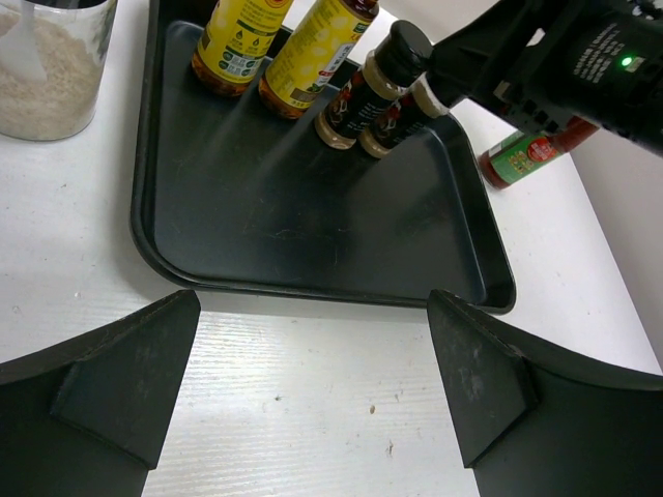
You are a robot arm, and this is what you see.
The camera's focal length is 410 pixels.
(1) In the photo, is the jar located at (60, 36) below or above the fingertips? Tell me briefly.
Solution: The jar located at (60, 36) appears above the fingertips in the photo.
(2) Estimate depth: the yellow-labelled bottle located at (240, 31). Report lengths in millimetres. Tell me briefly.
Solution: About 253 mm from the camera.
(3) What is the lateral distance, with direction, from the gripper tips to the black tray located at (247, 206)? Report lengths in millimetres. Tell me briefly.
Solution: For the black tray: 47 mm left.
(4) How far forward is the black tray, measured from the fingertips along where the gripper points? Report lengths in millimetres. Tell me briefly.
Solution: I'd say 116 mm.
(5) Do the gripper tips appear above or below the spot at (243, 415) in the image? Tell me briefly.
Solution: In the image, the gripper tips are above the spot at (243, 415).
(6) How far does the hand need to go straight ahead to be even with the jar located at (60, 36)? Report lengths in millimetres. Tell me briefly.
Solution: Still 91 mm.
